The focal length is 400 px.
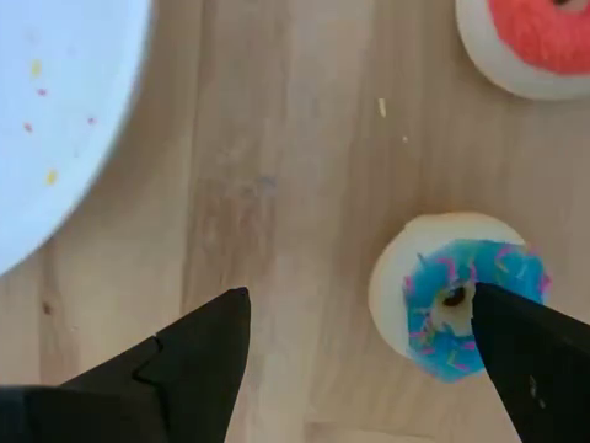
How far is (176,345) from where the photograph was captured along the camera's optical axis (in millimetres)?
72

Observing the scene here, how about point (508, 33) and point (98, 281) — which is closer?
point (508, 33)

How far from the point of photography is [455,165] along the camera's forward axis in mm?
128

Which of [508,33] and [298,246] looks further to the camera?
[298,246]

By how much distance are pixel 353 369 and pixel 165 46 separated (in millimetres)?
128

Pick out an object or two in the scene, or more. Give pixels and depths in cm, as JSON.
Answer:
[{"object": "tiny red donut", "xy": [577, 36], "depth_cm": 9.4}, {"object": "tiny blue donut", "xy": [451, 307], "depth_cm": 11.2}]

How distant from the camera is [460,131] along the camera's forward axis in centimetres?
12.6

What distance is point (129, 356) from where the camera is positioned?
69 mm

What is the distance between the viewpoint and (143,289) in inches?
5.80

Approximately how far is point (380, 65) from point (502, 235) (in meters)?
0.063

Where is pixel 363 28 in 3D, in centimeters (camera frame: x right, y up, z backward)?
(2.1, 5.8, -12.0)

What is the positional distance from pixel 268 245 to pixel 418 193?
0.178 feet

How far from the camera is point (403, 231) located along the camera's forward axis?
121mm

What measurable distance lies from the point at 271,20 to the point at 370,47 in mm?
31

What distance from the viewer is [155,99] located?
12.7cm

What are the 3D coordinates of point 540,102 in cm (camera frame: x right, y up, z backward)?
(7.8, 3.8, -12.1)

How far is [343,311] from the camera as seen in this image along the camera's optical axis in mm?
144
